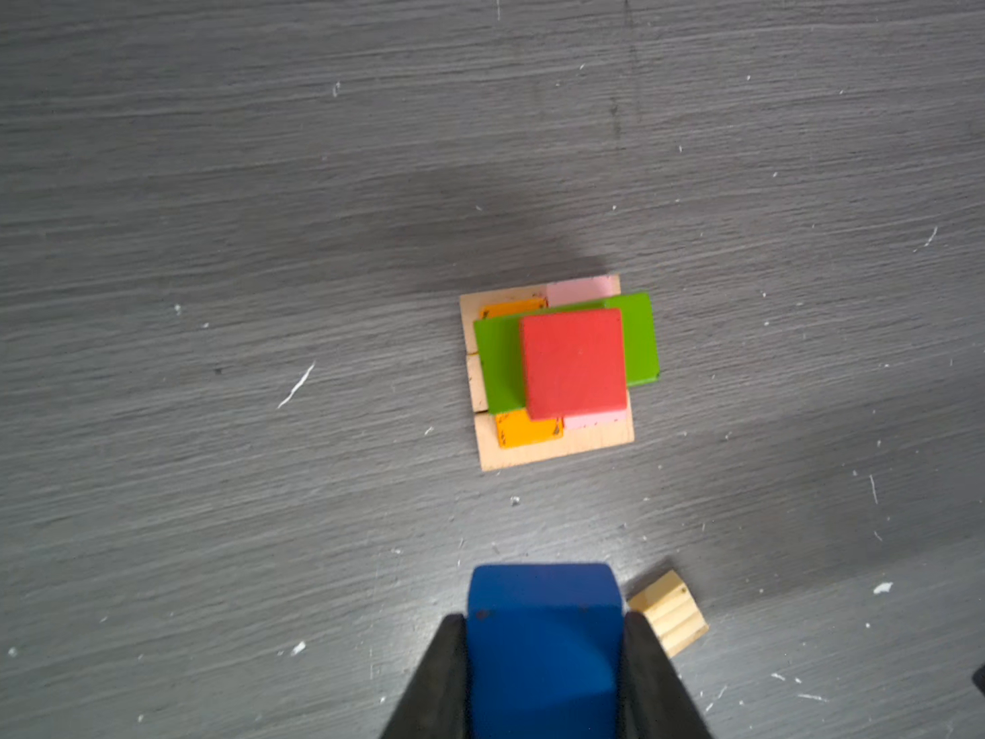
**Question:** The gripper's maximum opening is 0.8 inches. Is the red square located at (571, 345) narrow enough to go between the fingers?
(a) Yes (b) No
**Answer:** b

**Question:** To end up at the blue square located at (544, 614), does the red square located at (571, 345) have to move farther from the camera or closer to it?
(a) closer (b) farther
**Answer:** a

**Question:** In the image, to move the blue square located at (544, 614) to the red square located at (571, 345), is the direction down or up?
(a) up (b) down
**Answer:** a

